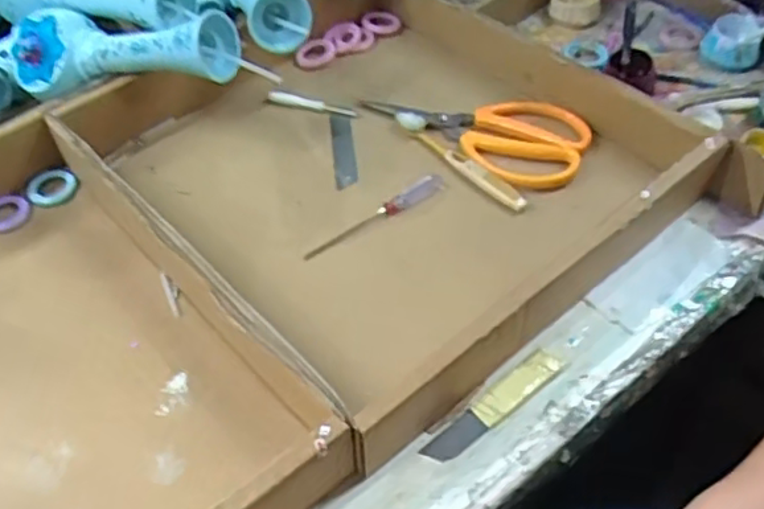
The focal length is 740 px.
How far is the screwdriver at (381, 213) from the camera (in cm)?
55.0
